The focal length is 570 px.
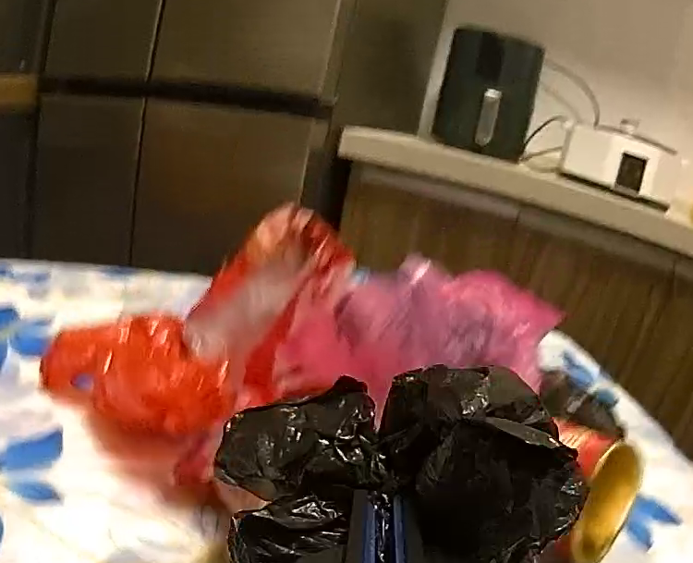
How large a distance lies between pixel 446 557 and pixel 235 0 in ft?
3.268

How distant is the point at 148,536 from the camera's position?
0.216 metres

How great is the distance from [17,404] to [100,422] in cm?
5.5

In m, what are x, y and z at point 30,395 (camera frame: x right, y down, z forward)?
(-0.190, 0.060, 0.293)

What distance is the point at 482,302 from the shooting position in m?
0.255

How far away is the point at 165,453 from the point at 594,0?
4.974ft

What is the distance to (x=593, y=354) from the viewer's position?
94.7 cm

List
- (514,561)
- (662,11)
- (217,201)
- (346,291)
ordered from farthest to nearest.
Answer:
(662,11), (217,201), (346,291), (514,561)

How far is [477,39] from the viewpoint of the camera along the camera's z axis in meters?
1.190

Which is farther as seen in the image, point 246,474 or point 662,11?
point 662,11

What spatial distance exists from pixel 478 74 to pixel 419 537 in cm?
124.6

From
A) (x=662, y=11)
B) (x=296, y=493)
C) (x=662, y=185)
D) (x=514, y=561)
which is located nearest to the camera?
(x=514, y=561)

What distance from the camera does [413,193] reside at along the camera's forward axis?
1.005m

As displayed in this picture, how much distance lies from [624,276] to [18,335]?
0.905 meters

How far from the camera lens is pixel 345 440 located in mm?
135

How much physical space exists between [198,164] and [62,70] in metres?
0.446

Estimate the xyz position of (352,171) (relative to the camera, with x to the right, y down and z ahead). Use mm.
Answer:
(10, -205, 1032)

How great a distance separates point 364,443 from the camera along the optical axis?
134mm

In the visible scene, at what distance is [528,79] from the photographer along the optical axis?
1220 mm

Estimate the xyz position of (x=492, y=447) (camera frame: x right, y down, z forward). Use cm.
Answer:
(2.9, 3.3, 10.6)

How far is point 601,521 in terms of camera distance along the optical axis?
0.235 m

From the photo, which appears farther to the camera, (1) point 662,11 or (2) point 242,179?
(1) point 662,11

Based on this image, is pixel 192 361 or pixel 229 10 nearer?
pixel 192 361
